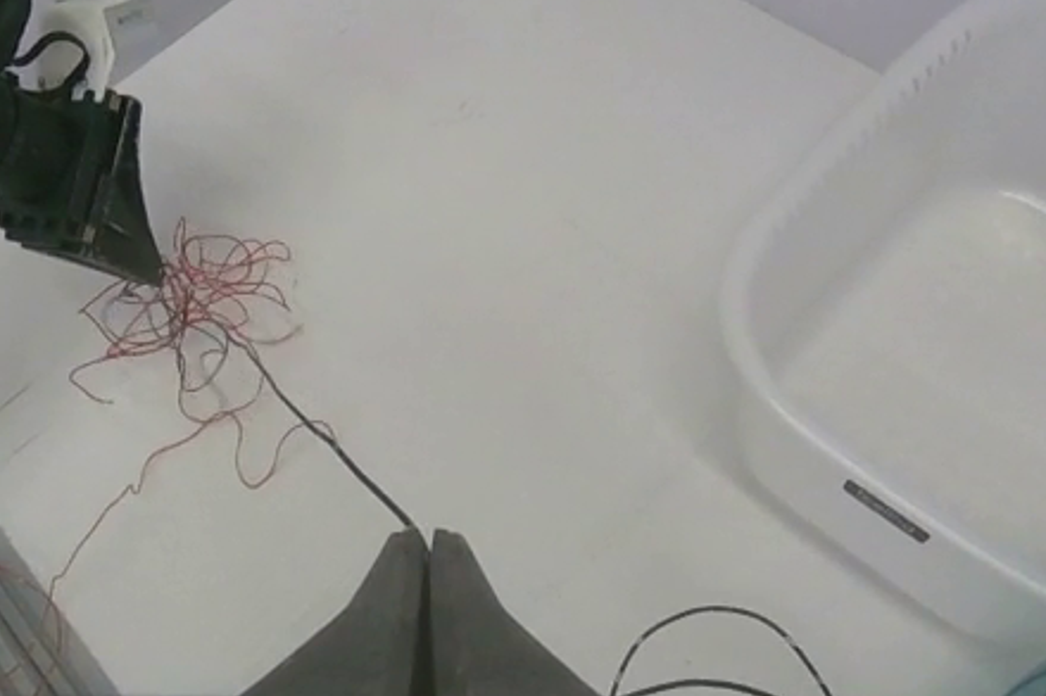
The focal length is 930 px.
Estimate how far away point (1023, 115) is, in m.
0.579
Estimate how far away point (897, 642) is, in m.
0.525
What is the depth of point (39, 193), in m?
0.522
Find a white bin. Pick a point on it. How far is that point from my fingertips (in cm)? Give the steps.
Where the fingertips would meet: at (422, 559), depth ~ 14.9 cm
White bin: at (959, 288), depth ~ 61.1 cm
Ahead = object depth - fingertip depth = 61.1 - 14.9 = 46.2 cm
Right of the fingertips ~ 35.2 cm
Down from the fingertips ~ -12.4 cm
Distance = sqrt(ahead**2 + right**2 + down**2) = sqrt(46.2**2 + 35.2**2 + (-12.4)**2) = 59.4 cm
